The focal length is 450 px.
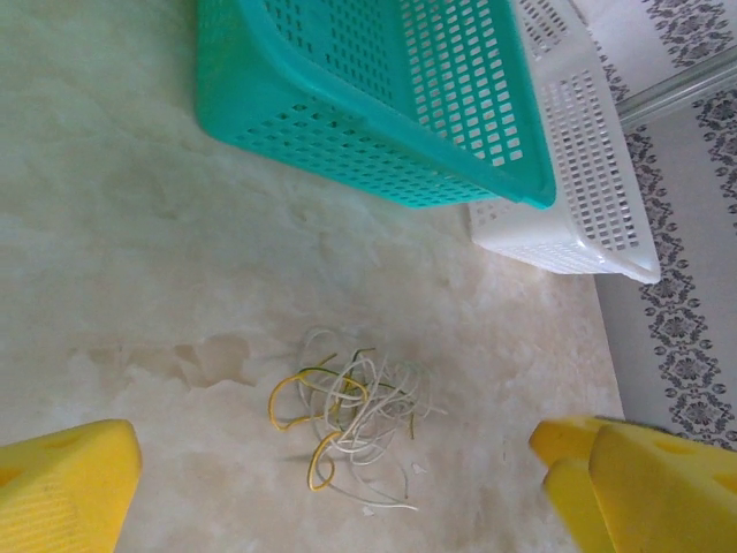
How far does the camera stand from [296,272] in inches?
10.86

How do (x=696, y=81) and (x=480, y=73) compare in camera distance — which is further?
(x=696, y=81)

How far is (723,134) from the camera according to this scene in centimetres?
65.2

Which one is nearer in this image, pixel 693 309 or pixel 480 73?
pixel 480 73

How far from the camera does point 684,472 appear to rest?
0.230 feet

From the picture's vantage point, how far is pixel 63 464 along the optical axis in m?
0.07

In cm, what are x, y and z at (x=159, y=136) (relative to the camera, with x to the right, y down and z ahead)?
(-10.6, -7.5, 23.6)

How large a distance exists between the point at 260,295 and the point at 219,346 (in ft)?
0.13

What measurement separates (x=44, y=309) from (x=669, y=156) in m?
0.82

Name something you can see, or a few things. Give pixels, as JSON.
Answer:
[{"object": "cables", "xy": [351, 415]}]

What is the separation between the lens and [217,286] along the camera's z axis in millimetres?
237

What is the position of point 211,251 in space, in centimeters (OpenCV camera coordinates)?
(-7.9, -1.5, 23.9)

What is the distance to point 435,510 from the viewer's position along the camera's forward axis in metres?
0.30

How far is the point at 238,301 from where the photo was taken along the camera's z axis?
0.798 ft

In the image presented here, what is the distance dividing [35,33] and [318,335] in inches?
8.03

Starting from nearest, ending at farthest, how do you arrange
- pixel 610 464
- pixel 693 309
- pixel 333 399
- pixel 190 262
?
pixel 610 464 < pixel 190 262 < pixel 333 399 < pixel 693 309

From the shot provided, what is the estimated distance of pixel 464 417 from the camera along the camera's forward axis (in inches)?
13.96

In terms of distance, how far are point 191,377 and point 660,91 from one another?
808 millimetres
